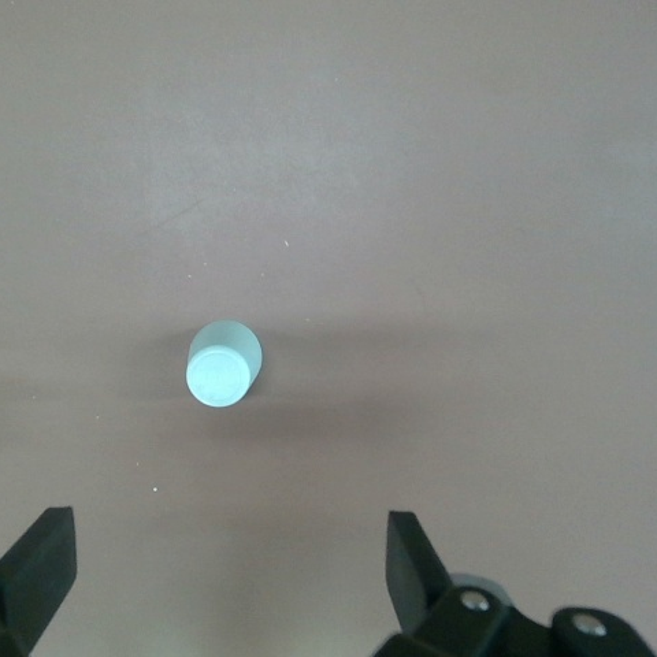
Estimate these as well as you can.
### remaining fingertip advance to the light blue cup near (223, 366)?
Looks like 30.1 cm.

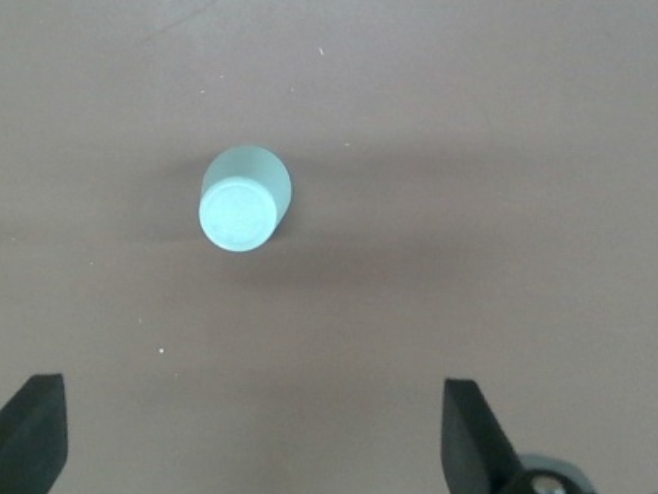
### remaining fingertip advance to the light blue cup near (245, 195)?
Looks like 29.5 cm.

